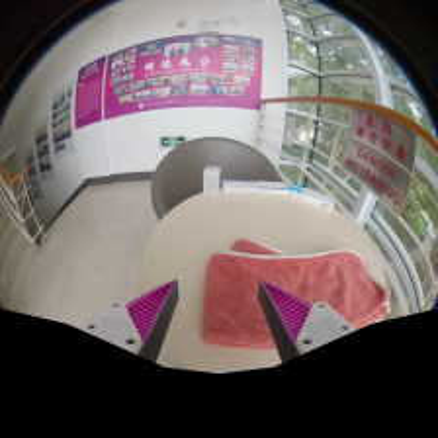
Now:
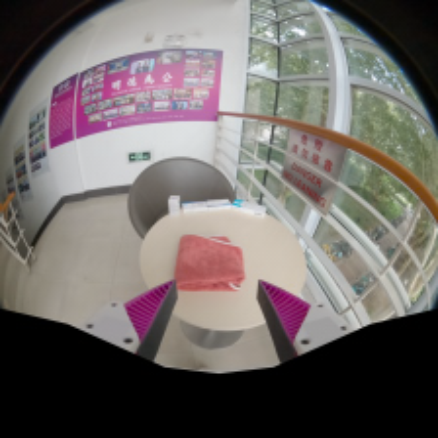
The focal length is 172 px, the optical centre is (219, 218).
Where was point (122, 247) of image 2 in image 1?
[143, 236]
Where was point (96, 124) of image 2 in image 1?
[127, 104]
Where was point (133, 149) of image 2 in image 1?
[167, 133]
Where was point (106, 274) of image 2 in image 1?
[120, 264]
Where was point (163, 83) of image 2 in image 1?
[200, 66]
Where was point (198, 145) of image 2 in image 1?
[238, 134]
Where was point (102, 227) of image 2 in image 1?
[125, 213]
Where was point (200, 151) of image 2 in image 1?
[240, 140]
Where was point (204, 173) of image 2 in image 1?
[247, 157]
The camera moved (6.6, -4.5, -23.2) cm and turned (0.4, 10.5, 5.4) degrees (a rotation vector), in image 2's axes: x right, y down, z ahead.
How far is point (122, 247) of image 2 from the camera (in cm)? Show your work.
Match in image 1: (143, 236)
Lens distortion: too large to triangulate
Depth by eye ≈ 152.6 cm
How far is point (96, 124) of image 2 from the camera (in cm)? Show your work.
Match in image 1: (127, 104)
Lens distortion: too large to triangulate
Depth by eye ≈ 164.3 cm
